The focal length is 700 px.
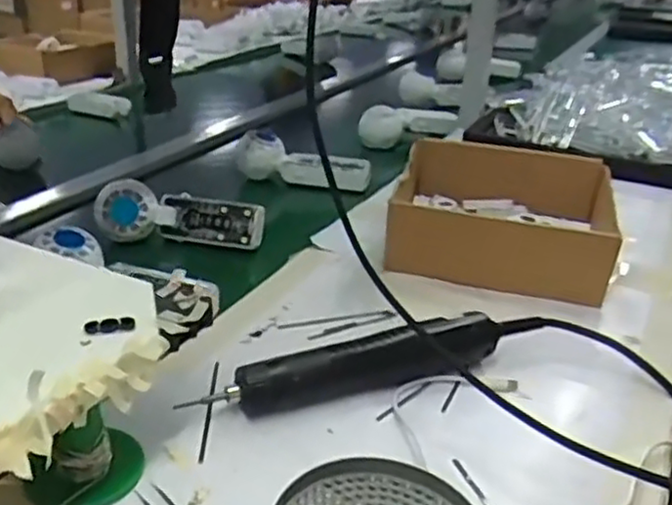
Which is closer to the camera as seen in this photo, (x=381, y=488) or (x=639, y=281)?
(x=381, y=488)

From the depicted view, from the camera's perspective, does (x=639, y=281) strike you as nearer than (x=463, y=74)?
Yes

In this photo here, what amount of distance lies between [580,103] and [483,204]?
1.148ft

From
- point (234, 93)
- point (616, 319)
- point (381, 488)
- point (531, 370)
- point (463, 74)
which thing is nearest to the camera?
point (381, 488)

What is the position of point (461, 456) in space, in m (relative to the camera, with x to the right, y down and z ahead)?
(0.079, 0.130, 0.452)

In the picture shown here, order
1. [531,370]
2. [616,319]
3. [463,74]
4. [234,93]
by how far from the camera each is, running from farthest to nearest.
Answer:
[234,93] → [463,74] → [616,319] → [531,370]

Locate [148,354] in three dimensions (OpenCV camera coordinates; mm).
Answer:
(-103, 56, 377)

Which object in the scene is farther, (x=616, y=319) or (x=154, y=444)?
(x=616, y=319)

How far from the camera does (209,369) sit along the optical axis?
1.658ft

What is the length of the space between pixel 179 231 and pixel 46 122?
0.628 meters

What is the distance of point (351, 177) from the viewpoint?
880 millimetres

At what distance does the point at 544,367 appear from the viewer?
53.7 centimetres

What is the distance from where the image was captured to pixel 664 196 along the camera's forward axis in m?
0.918

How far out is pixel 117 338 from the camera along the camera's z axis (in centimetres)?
38.3

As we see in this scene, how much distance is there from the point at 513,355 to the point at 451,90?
2.883ft

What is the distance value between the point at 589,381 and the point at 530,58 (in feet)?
5.303

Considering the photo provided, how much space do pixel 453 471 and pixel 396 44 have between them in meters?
2.070

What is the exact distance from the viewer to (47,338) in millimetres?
381

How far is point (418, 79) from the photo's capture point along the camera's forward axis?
1284 millimetres

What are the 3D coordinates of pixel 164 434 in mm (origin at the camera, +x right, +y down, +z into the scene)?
(-109, 116, 438)

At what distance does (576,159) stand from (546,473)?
0.440 meters

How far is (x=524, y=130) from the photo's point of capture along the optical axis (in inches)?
41.71

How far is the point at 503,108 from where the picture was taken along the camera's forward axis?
1.135m
